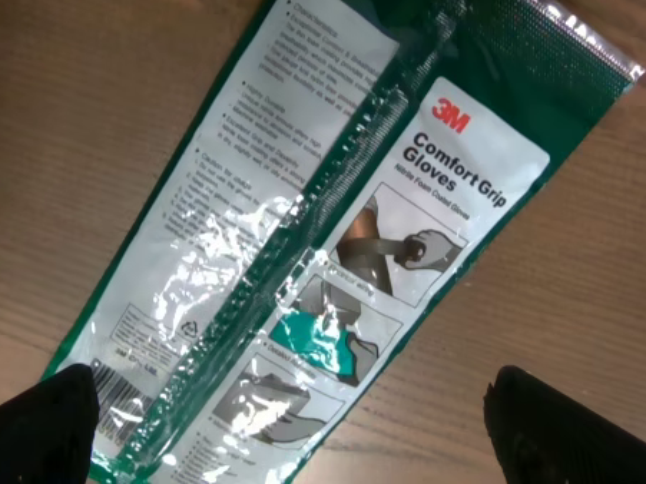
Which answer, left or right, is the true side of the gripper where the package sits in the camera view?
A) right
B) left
A
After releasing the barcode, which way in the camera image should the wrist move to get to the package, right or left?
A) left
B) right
B
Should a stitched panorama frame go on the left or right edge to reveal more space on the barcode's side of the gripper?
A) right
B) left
B
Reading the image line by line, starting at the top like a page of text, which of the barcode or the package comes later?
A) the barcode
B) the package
A
